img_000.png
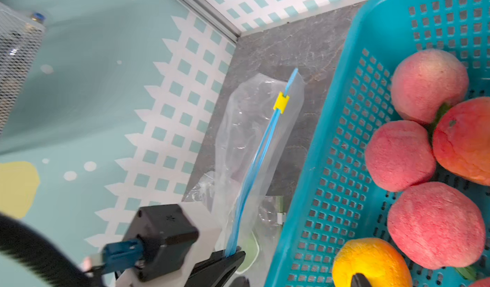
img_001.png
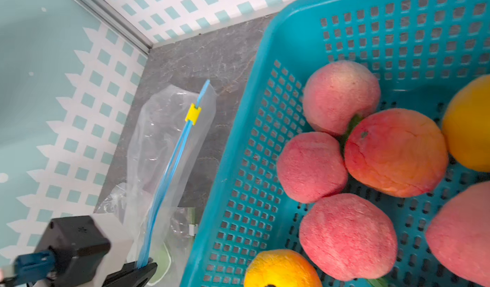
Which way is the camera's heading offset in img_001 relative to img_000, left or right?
right
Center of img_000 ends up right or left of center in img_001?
left
